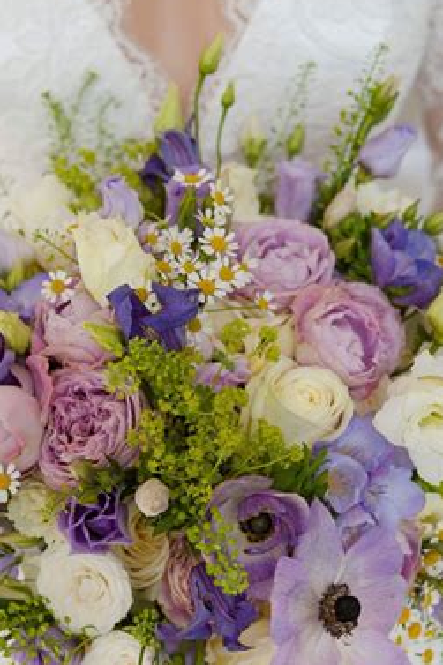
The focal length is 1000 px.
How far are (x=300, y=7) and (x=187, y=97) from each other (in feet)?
0.56

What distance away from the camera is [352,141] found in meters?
0.98

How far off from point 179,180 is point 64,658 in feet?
1.24

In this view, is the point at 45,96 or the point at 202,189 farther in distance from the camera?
the point at 45,96

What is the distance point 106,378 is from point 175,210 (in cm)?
19

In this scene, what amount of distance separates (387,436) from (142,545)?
0.63 feet

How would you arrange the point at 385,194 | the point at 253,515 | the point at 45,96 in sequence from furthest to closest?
the point at 45,96 → the point at 385,194 → the point at 253,515

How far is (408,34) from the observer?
1.22 meters

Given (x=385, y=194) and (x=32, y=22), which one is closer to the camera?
(x=385, y=194)

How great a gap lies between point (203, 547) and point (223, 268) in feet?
0.68

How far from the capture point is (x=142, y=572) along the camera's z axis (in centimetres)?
72

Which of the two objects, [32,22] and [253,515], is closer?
[253,515]

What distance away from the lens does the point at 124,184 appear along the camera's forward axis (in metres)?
0.81

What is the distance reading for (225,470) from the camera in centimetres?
72

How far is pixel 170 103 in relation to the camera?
0.94 meters

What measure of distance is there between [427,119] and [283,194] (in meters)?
0.51

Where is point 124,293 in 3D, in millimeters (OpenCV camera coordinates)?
(-67, -27, 692)

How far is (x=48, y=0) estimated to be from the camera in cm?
117

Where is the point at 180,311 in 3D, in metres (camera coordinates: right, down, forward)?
(-0.03, -0.01, 0.70)

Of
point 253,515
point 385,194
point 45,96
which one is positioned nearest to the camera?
point 253,515

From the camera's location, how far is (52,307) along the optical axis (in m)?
0.75

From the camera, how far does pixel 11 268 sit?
0.82 metres

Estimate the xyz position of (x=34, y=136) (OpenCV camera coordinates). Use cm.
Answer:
(-23, -24, 121)
